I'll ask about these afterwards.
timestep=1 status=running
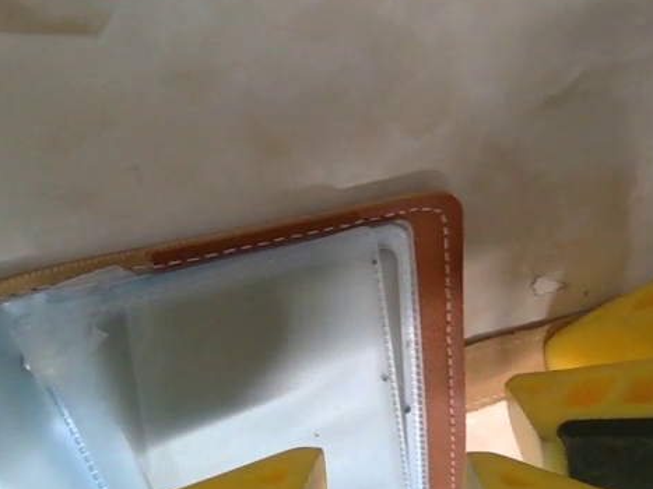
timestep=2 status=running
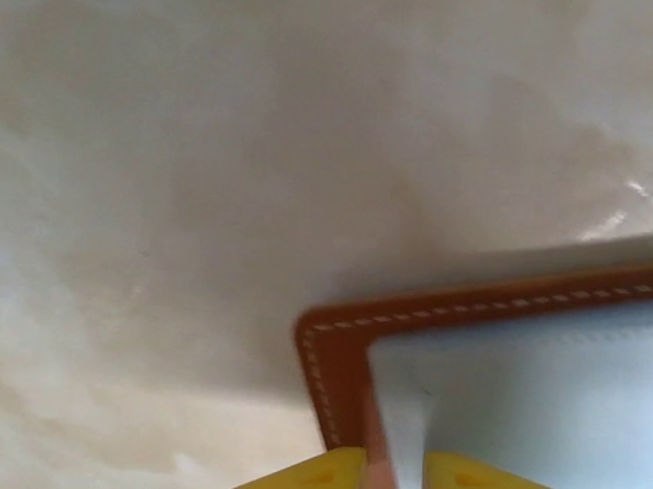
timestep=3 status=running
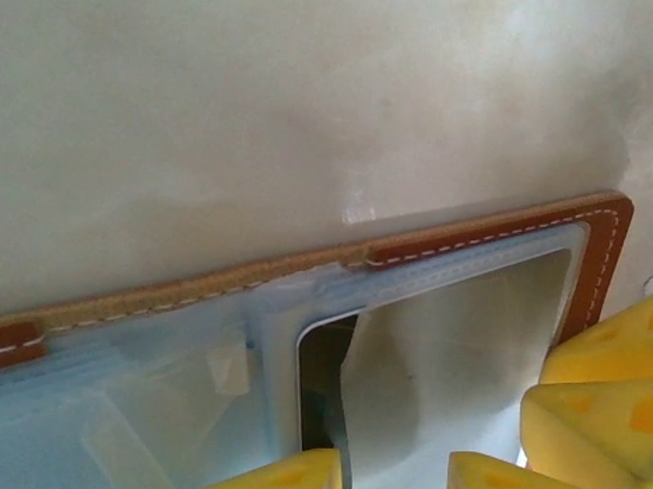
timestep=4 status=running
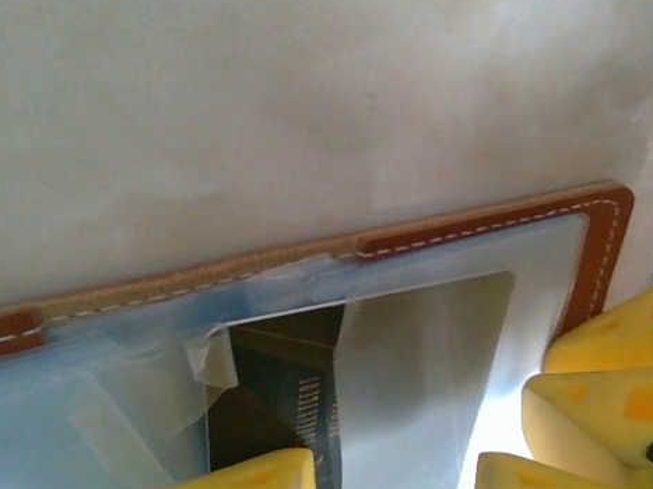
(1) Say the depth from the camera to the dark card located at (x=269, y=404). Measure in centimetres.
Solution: 8.9 centimetres
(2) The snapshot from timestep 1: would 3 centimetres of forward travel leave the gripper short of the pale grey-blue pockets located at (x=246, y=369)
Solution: nope
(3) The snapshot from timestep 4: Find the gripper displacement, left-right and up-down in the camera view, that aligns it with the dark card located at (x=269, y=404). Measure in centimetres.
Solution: 2.0 centimetres to the left / 1.4 centimetres up
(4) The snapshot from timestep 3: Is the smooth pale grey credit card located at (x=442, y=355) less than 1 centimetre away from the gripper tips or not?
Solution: nope
